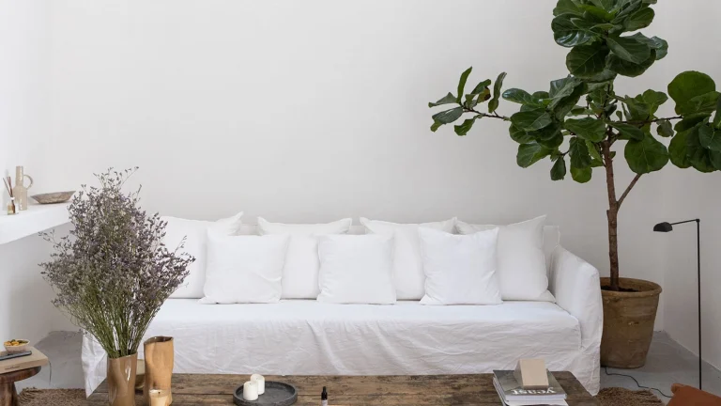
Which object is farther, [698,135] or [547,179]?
[547,179]

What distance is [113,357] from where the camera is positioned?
8.16ft

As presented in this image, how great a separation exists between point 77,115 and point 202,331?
6.83 ft

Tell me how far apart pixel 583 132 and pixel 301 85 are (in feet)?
6.71

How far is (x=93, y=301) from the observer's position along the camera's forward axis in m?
2.33

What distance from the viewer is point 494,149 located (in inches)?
202

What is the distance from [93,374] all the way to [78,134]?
1954 mm

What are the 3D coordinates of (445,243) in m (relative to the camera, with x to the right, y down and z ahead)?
(0.52, 0.25, 4.43)

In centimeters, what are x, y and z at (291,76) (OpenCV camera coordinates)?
(-49, -90, 511)

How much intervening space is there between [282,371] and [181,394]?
1251 mm

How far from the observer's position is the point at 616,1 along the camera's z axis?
376 centimetres

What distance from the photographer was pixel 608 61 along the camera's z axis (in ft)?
12.1

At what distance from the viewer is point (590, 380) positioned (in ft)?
13.2

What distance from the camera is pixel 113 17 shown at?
5070 millimetres

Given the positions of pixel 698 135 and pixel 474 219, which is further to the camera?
pixel 474 219

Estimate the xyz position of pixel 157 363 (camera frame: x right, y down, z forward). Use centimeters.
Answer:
(-74, 58, 262)

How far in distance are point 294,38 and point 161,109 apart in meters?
1.08

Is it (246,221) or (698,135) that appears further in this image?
(246,221)

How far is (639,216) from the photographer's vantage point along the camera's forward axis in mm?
5207

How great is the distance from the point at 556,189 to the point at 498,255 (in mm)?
938

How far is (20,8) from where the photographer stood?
15.5 ft
